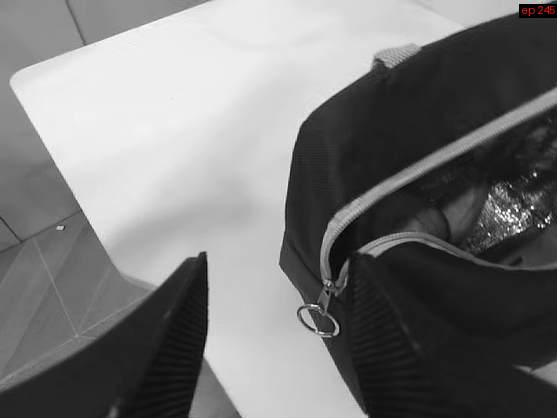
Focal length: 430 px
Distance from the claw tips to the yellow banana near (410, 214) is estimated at 20.4 centimetres.
